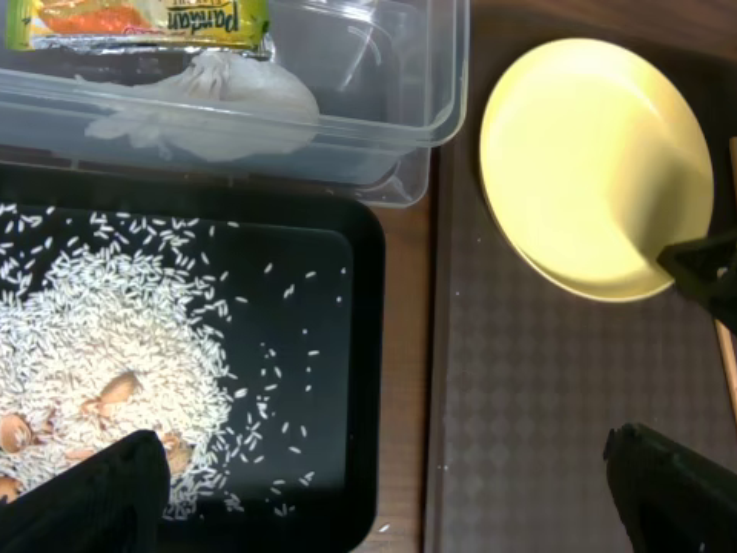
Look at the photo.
Question: Is it the case that the point at (423, 59) lies farther from the camera than the point at (653, 120)? Return JSON.
Answer: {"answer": false}

Question: Is it the case that the point at (129, 453) lies farther from the camera than the point at (733, 203)? Return JSON.
Answer: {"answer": false}

Question: Is it the case that the point at (39, 463) lies farther from the camera than the point at (551, 412)? Return JSON.
Answer: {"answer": false}

Question: Q: distance between the point at (653, 120) and the point at (100, 332)? Use mm. Return JSON.
Answer: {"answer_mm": 400}

